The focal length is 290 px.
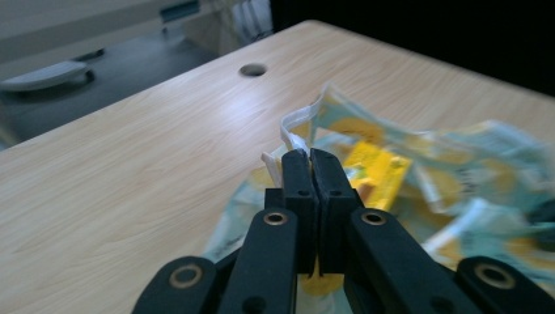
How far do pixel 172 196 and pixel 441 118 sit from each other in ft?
1.222

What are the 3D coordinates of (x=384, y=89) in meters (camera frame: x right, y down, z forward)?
(0.170, -0.108, 0.453)

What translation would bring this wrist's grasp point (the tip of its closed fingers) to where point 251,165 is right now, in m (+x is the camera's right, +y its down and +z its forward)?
(-0.041, 0.003, 0.234)

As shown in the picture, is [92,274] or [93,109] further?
[93,109]

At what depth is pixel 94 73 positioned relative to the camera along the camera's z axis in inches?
65.33

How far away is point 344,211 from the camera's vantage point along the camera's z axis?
3.11 inches

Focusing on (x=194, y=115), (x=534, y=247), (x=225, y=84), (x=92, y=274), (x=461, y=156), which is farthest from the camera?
(x=225, y=84)

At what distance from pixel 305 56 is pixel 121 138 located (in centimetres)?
34.6

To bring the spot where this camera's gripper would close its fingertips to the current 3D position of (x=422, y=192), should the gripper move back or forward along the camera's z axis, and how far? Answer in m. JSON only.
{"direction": "forward", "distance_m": 0.124}

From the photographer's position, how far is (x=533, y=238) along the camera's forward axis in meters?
0.194

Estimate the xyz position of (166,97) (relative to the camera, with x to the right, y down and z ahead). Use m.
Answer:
(-0.178, -0.096, 0.456)

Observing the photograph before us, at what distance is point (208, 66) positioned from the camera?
52.2cm

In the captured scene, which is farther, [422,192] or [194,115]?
[194,115]

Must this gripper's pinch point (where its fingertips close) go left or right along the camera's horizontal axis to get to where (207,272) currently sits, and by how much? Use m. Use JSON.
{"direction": "left", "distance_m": 0.024}

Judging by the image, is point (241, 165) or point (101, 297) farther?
point (241, 165)

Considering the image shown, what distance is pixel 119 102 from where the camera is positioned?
0.450 metres

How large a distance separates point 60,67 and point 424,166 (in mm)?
1887

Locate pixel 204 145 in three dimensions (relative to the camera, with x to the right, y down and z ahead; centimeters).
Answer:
(-9.6, -1.5, 37.4)

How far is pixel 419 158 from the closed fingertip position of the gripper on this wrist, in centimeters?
16.0

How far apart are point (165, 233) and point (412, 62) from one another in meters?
0.491

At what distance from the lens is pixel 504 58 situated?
677 millimetres

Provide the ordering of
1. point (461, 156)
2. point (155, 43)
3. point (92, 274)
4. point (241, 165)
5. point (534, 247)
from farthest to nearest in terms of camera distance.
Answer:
point (155, 43) > point (241, 165) > point (92, 274) > point (461, 156) > point (534, 247)

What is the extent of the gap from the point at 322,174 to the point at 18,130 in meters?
1.735

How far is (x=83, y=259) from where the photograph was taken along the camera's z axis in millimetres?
268

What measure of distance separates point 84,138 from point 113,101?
1.248 meters

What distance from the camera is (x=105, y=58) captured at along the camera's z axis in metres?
1.793

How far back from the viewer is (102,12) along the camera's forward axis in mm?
1149
